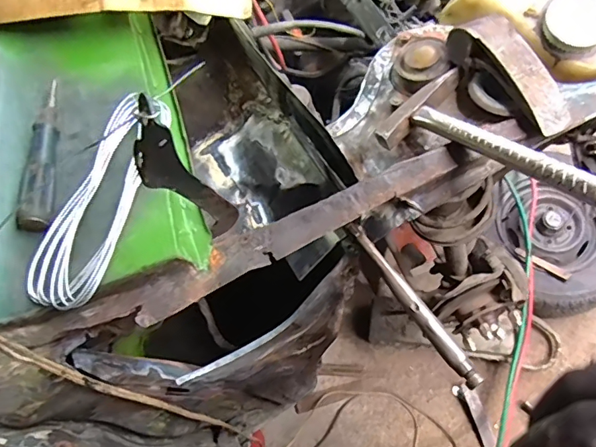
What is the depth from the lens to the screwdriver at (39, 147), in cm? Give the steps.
Edge pixels: (54, 80), (31, 232)
Actual size parallel to the image plane ≈ 14.0 cm
Apparent size = sqrt((54 - 31)^2 + (232 - 80)^2) = 154 px
Focal length ≈ 470 px
Distance = focal length * actual size / apparent size = 470 * 14.0 / 154 = 42.7 cm
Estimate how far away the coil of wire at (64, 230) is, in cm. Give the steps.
Edge pixels: (152, 97), (47, 308)
Actual size parallel to the image plane ≈ 20.3 cm
Apparent size = sqrt((152 - 47)^2 + (308 - 97)^2) = 236 px
Distance = focal length * actual size / apparent size = 470 * 20.3 / 236 = 40.4 cm
